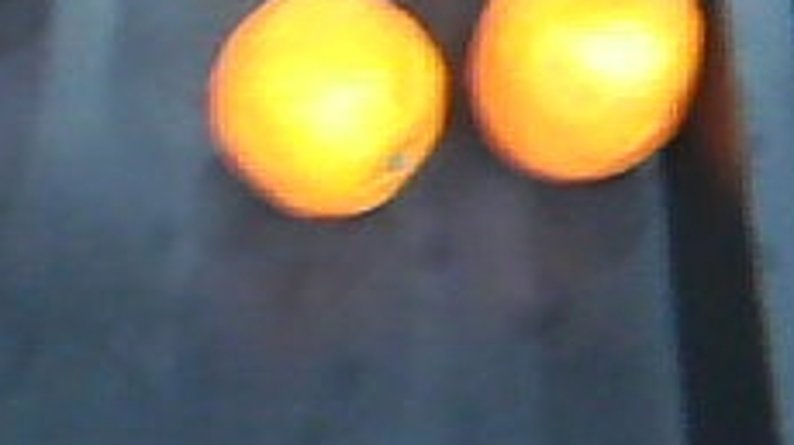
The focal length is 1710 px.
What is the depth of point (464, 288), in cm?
56.9
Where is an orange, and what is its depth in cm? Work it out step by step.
Position in the image: (585, 50)
Endpoints: (467, 62), (699, 62)
Apparent size = 699 - 467 = 232 px
Physical size ≈ 7.3 cm
Depth = focal length × physical size / apparent size = 1710 × 7.3 / 232 = 53.8 cm
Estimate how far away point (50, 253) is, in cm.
57.0
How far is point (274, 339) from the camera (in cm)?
55.6
